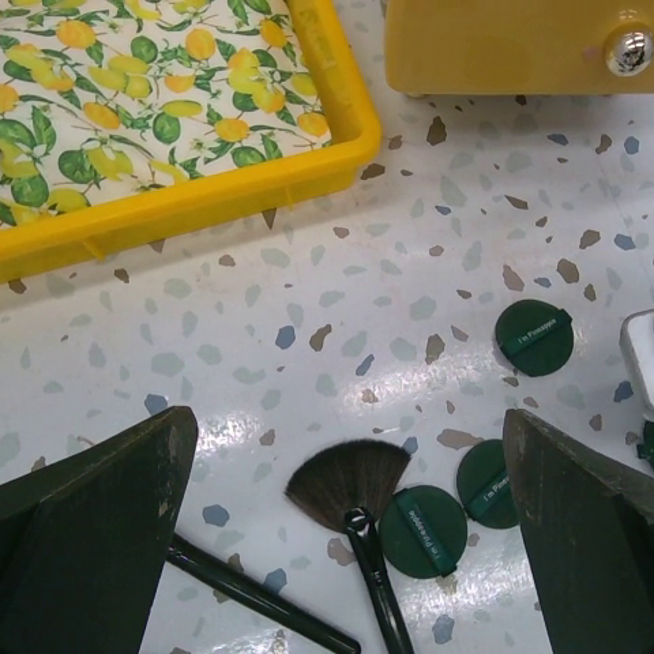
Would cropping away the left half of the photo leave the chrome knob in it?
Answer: Yes
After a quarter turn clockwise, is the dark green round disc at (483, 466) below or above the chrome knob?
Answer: Above
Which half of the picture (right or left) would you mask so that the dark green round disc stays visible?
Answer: Left
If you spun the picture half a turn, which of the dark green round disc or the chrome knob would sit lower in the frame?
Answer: The chrome knob
